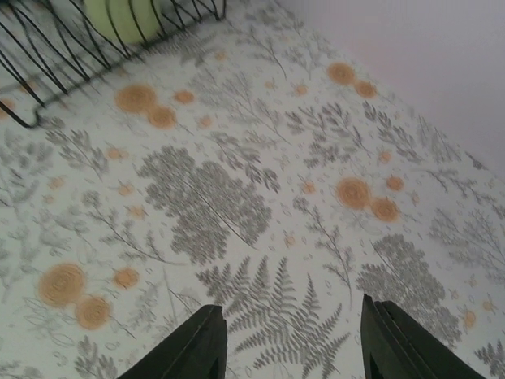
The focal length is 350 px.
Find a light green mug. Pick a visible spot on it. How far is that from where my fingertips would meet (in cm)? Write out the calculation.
Where the fingertips would meet: at (301, 322), depth ≈ 9.5 cm
Light green mug: at (145, 23), depth ≈ 39.7 cm
Forward = object depth - fingertip depth = 39.7 - 9.5 = 30.2 cm
Right of the fingertips ≈ -17.3 cm
Down from the fingertips ≈ -23.3 cm
Straight-line distance = sqrt(forward^2 + right^2 + down^2) = sqrt(30.2^2 + (-17.3)^2 + (-23.3)^2) = 41.9 cm
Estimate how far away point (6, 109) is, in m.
0.343
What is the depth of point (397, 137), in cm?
44.4
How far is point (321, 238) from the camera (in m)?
0.372
